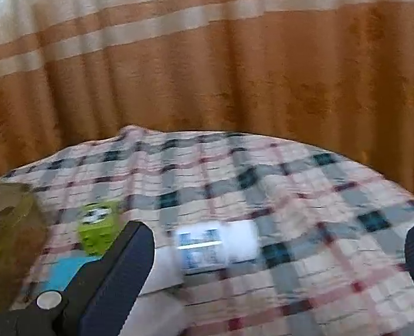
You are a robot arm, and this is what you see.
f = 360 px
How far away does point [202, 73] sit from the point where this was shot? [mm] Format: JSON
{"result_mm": 583}
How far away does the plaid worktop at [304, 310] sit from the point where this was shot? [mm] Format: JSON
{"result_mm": 204}
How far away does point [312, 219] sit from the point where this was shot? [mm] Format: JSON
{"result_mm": 268}
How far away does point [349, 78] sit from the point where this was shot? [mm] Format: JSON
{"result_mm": 703}
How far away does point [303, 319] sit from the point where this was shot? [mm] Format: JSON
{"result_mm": 198}
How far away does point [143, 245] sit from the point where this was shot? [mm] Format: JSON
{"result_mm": 111}
